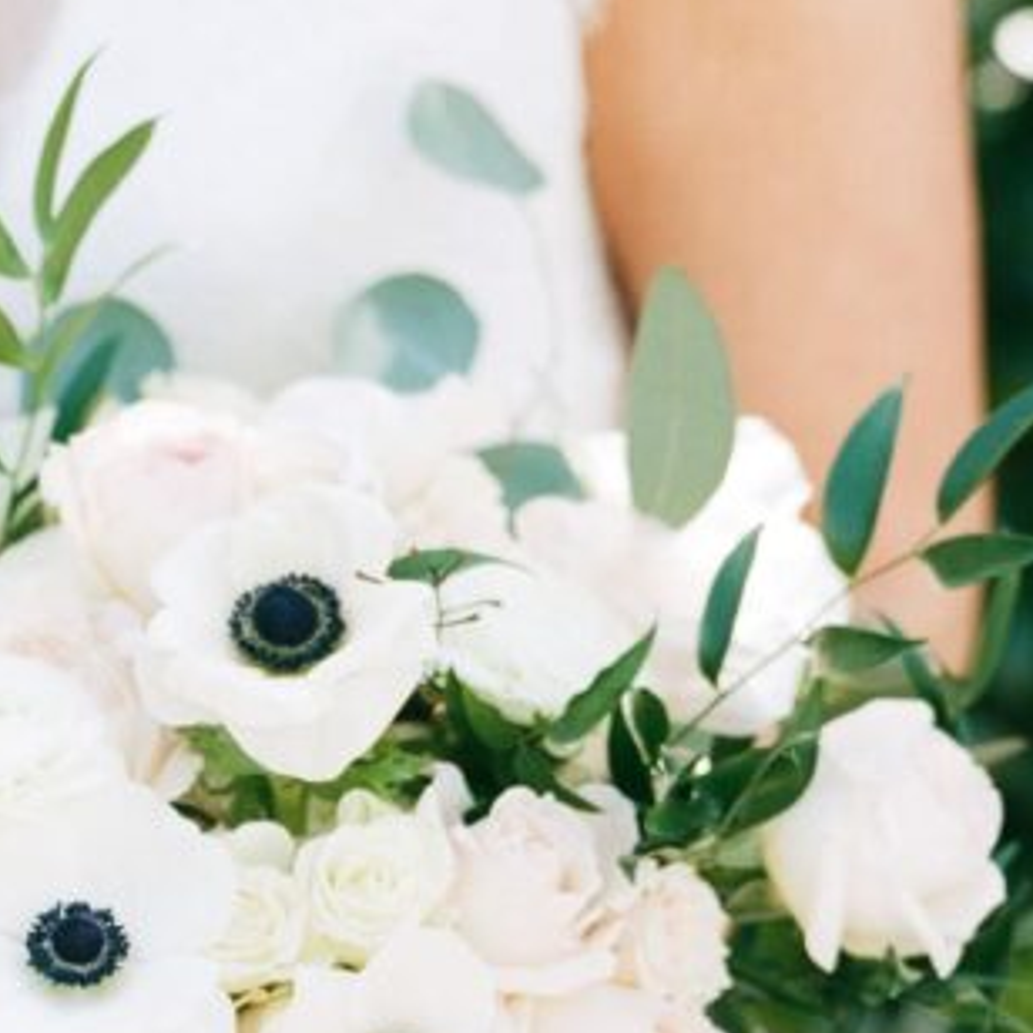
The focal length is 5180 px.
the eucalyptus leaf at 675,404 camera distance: 1.33 m
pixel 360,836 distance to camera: 1.24 m
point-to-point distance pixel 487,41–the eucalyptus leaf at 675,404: 0.20 m
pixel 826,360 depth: 1.49 m
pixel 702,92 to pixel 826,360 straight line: 0.08 m
